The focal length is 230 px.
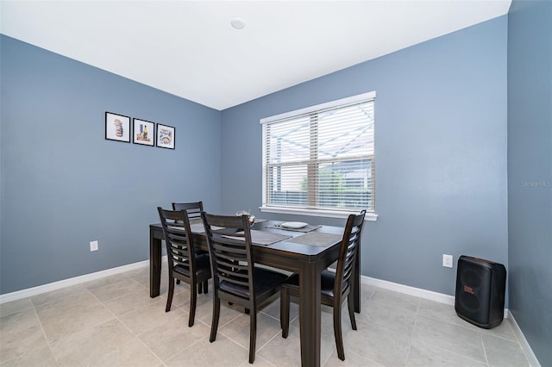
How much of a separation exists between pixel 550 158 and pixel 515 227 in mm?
745

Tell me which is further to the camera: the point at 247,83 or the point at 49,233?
the point at 247,83

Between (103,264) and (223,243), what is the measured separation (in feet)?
7.63

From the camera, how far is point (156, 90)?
3.38 metres

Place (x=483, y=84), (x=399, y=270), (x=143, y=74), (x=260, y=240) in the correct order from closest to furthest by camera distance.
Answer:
(x=260, y=240) → (x=483, y=84) → (x=399, y=270) → (x=143, y=74)

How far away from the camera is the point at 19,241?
2.28 metres

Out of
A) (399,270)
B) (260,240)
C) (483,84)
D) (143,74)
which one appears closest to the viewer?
(260,240)

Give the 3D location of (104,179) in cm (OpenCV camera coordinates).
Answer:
(-216, -5, 286)

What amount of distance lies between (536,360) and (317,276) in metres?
1.43

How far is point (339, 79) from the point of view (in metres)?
2.83

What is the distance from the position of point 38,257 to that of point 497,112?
4.64 metres

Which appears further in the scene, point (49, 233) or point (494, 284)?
point (49, 233)

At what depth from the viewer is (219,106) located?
4113mm

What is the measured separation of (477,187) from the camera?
2.02 metres

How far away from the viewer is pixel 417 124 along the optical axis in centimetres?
232

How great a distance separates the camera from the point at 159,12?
191 cm

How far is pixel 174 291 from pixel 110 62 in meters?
2.75

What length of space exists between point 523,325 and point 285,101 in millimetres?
3265

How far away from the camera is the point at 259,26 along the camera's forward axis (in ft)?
6.86

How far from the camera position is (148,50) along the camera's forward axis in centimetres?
244

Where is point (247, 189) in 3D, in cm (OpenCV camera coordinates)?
(-48, 10, 386)

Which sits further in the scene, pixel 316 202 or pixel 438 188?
pixel 316 202

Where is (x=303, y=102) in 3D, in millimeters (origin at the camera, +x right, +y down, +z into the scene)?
(382, -1146, 3182)
